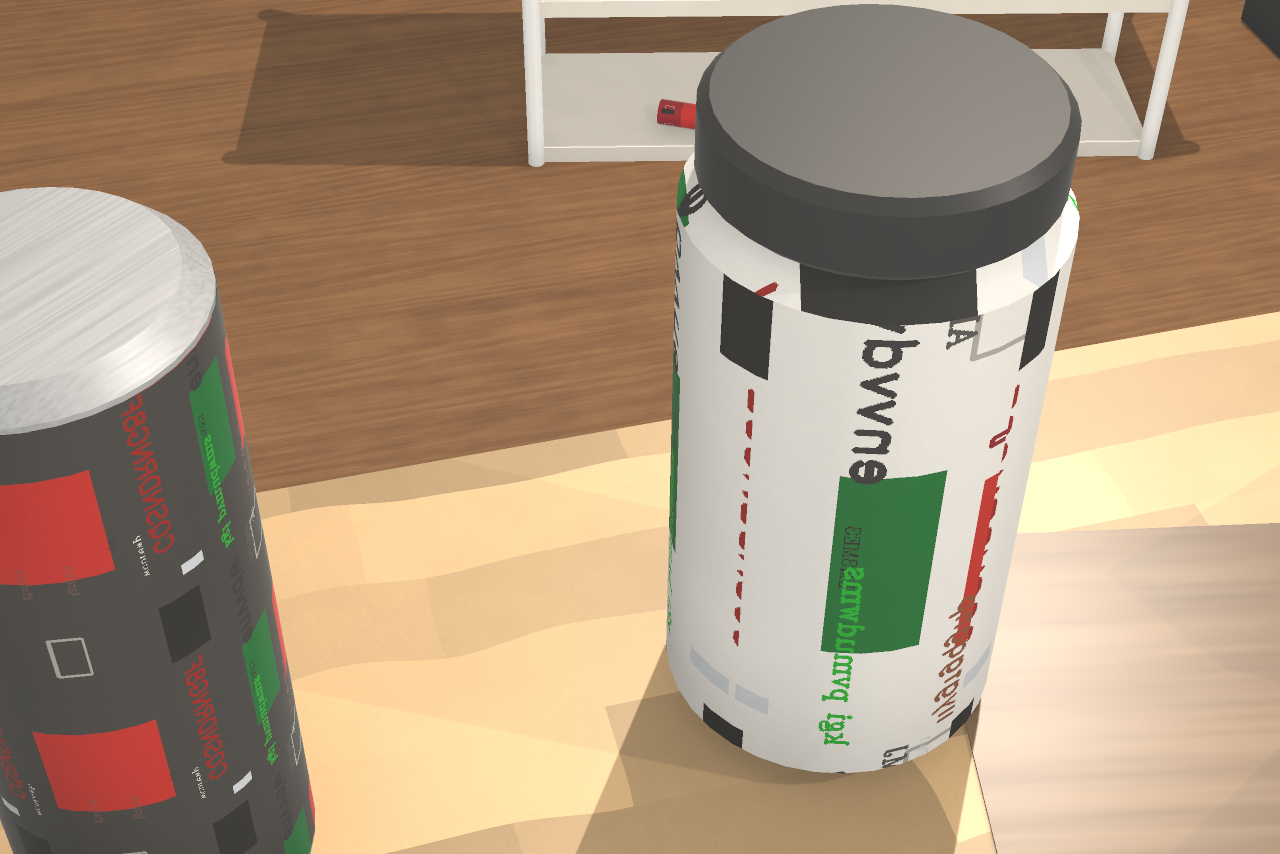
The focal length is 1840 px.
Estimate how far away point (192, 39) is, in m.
2.056
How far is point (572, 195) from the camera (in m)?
1.837
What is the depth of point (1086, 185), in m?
1.856
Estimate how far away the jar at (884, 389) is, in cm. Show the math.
Actual size ~ 6.3 cm
Endpoints: (672, 384), (1045, 393)
Size in pixels = sqrt((1045 - 672)**2 + (393 - 384)**2) = 373 px
Depth = focal length * actual size / size in pixels = 1840 * 6.3 / 373 = 31.1 cm
